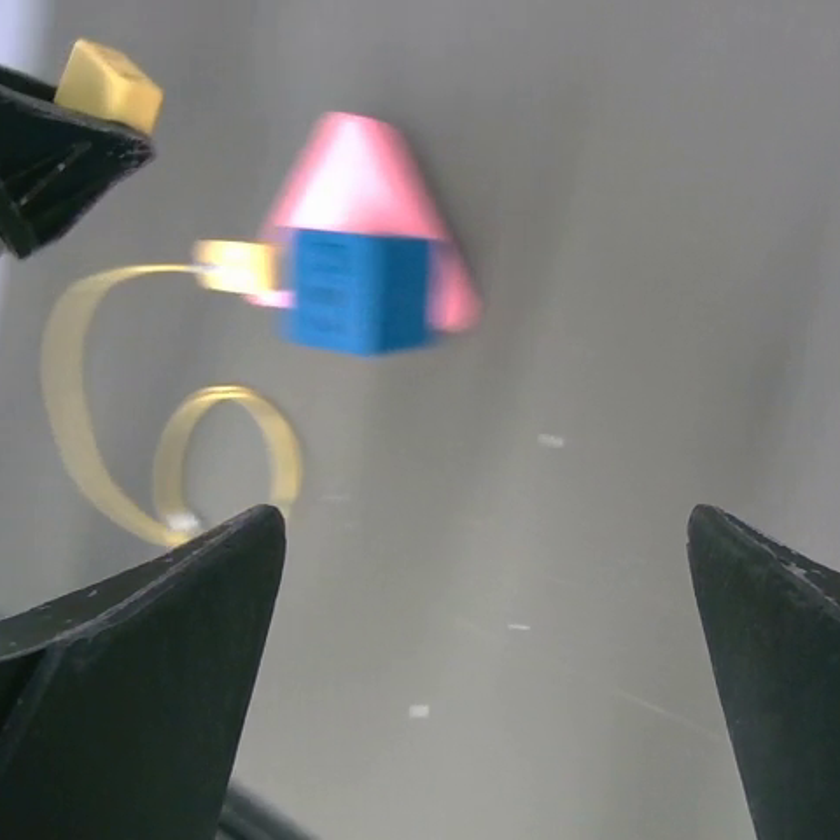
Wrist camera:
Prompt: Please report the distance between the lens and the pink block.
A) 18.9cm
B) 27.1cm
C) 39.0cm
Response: C) 39.0cm

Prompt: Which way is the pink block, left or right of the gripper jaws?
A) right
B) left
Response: B) left

